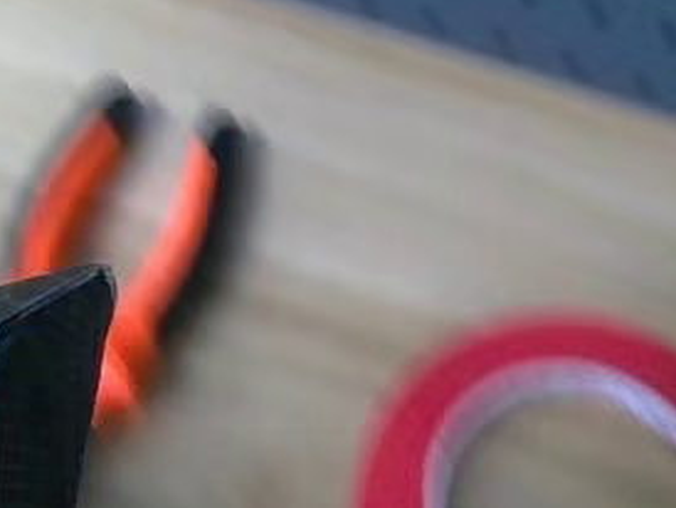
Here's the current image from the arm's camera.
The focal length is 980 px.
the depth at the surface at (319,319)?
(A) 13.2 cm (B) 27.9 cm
(B)
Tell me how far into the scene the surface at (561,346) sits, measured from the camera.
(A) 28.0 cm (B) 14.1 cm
(A)
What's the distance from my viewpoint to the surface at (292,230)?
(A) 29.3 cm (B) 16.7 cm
(A)
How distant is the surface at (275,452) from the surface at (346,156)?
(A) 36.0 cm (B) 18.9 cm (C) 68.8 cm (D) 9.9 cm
(D)
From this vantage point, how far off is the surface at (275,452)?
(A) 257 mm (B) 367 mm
(A)
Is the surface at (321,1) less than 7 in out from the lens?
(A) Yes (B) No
(B)
